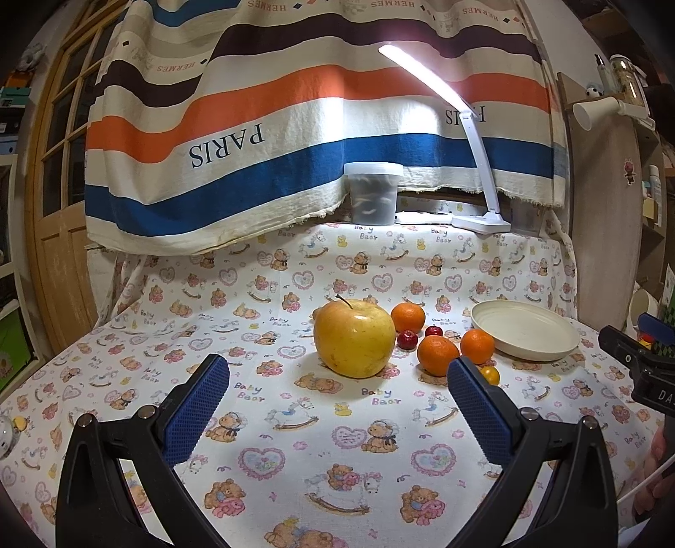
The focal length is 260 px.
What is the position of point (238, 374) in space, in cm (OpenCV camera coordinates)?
(-10.8, 10.3, 26.0)

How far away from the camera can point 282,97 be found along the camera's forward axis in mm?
320

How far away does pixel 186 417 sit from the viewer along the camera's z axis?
0.066m

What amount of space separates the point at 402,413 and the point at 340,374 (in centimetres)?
8.4

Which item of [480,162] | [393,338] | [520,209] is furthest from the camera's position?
[520,209]

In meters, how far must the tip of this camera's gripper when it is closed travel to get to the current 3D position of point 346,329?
0.118

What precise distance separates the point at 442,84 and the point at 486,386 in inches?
16.30

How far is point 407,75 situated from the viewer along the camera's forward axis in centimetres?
35.0

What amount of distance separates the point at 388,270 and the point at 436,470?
1.052ft

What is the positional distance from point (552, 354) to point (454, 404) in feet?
0.511

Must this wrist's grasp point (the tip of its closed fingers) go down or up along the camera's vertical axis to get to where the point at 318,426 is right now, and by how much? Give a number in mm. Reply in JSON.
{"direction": "down", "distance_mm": 89}

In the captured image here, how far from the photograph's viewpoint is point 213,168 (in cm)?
33.7

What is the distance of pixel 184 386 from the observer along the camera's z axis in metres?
0.075

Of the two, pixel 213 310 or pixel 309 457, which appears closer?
pixel 309 457

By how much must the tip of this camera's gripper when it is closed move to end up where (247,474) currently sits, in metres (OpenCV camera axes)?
(-0.063, 0.105, 0.010)

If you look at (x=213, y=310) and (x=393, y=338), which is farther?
(x=213, y=310)

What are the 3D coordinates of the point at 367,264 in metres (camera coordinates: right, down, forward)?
(0.051, -0.027, 0.419)

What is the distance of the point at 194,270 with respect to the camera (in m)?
0.412

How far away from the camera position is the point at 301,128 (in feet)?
1.113

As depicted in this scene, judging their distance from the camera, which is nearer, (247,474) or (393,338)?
(247,474)

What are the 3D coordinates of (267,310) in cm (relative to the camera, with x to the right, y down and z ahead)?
(-11.4, 4.8, 41.9)

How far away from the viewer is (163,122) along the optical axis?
0.316 metres

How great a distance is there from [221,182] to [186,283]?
19.4cm

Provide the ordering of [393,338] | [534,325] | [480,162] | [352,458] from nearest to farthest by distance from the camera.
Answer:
[352,458] < [393,338] < [534,325] < [480,162]

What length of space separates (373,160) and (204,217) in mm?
320

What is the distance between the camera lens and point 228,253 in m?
0.410

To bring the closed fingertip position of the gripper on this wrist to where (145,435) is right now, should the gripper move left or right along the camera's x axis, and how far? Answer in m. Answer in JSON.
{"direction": "left", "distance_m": 0.054}
